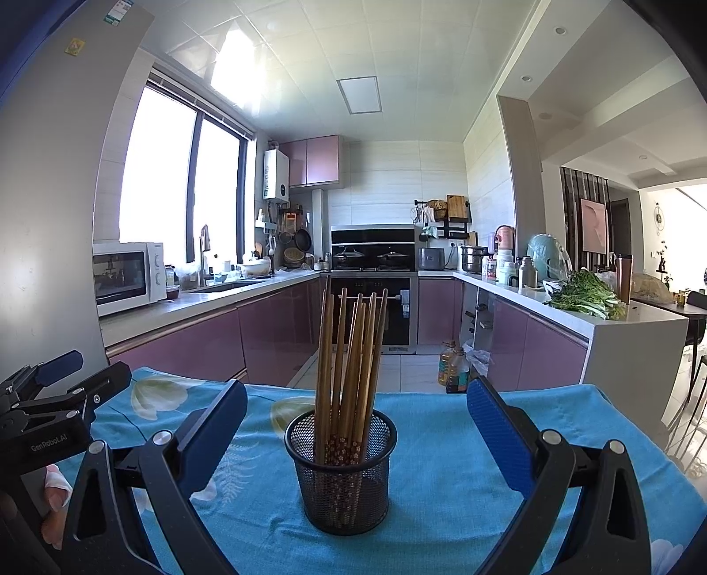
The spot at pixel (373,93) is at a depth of 5.5 ft.
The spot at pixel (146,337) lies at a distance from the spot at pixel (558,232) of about 12.5 ft.
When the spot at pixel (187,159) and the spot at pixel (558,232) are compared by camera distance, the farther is the spot at pixel (558,232).
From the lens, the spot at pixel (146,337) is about 2.1 ft away.
